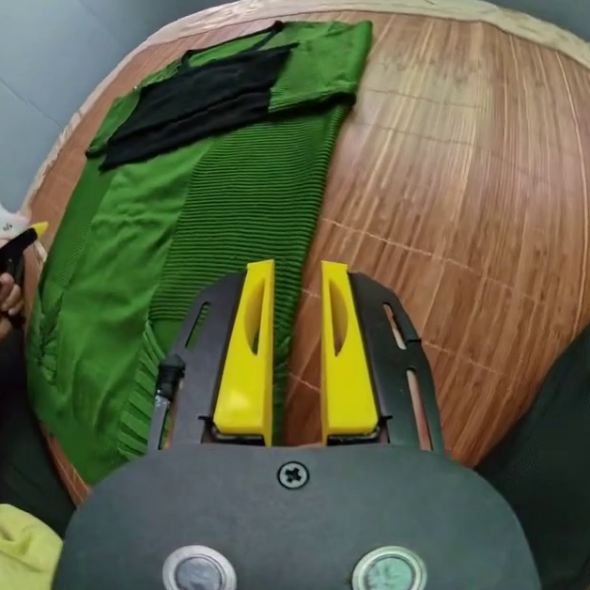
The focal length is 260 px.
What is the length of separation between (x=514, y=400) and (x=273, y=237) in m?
0.241

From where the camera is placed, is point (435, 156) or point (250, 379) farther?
point (435, 156)

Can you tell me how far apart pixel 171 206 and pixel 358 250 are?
0.744 ft

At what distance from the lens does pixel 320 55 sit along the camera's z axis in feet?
0.868

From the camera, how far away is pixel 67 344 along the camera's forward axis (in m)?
0.289

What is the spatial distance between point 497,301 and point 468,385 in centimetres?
6.8

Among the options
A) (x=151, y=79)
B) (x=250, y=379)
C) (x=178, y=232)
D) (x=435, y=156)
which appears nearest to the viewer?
(x=250, y=379)

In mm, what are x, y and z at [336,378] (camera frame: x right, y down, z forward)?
(12, 24, 72)

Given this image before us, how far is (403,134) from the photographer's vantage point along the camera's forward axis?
0.715ft

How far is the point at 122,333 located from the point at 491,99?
0.500m

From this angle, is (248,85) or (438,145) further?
(248,85)

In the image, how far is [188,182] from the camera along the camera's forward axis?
11.26 inches

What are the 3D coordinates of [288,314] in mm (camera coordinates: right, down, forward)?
(-5, 15, 209)

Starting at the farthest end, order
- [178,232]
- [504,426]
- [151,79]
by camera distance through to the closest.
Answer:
[151,79], [178,232], [504,426]

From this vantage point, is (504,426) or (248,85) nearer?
(504,426)

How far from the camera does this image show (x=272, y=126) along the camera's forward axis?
266 mm

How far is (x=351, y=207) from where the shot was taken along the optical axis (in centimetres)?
21.9

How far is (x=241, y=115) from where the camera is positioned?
28.1 centimetres

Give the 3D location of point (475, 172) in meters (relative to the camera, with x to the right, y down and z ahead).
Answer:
(0.164, -0.109, 0.188)

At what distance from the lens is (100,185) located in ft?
1.205

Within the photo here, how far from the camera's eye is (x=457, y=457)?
154 mm

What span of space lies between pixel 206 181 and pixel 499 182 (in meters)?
0.304

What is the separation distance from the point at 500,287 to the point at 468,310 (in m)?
0.033
